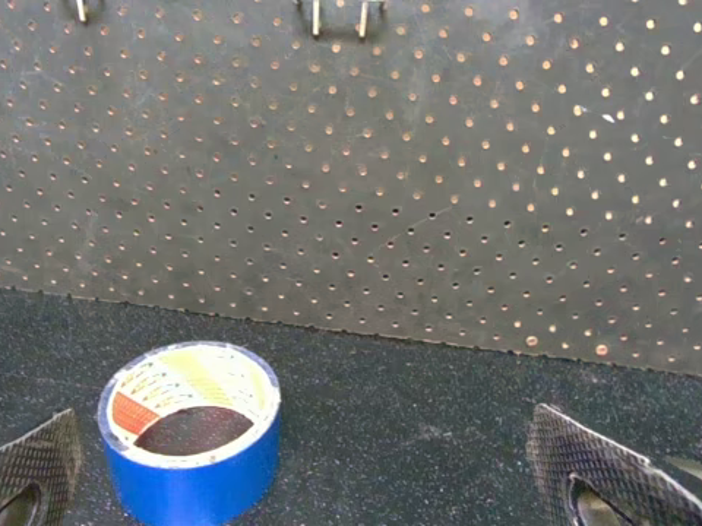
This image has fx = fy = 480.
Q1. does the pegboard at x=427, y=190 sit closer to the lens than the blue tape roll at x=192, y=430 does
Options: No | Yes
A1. No

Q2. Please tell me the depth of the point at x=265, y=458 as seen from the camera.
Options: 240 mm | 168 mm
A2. 240 mm

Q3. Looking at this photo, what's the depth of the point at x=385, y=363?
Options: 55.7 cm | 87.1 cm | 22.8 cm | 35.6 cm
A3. 35.6 cm

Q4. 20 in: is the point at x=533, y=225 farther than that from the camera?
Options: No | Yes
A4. No

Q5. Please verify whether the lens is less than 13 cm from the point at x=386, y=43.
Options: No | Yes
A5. No

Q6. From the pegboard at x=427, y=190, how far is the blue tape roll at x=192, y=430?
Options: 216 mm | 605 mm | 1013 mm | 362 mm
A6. 216 mm

